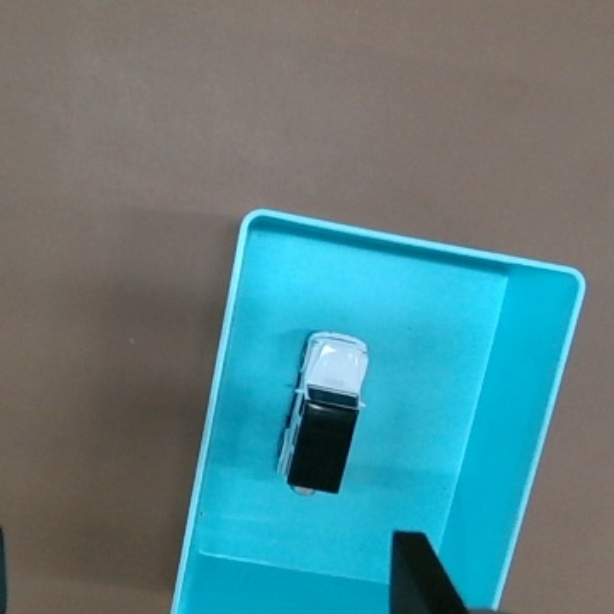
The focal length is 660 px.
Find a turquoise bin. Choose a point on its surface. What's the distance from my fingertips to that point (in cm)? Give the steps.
Where the fingertips would meet: at (203, 548), depth: about 16.4 cm
Turquoise bin: at (531, 410), depth: about 48.2 cm
Ahead = object depth - fingertip depth = 48.2 - 16.4 = 31.8 cm
Right of the fingertips: about 22.0 cm
Down from the fingertips: about 1.5 cm
Straight-line distance = sqrt(ahead^2 + right^2 + down^2) = sqrt(31.8^2 + 22.0^2 + 1.5^2) = 38.7 cm
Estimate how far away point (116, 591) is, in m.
0.590
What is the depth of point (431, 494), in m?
0.583
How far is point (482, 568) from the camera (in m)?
0.512
